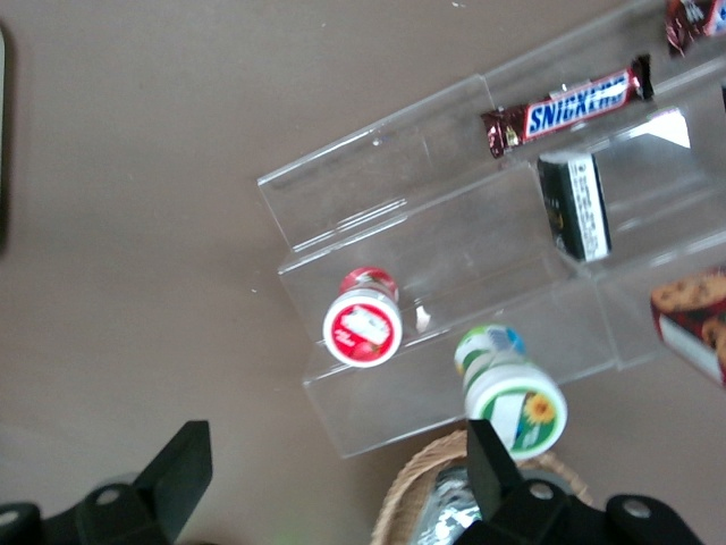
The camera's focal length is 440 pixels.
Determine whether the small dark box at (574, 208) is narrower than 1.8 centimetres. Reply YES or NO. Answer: NO
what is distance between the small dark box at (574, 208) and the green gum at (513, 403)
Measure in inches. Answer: About 6 inches, straight-line.
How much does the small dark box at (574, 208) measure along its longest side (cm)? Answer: Around 8 centimetres, longest side.
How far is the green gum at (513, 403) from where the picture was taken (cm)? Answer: Estimated at 25 centimetres.
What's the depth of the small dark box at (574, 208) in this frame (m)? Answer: I'd say 0.30 metres.
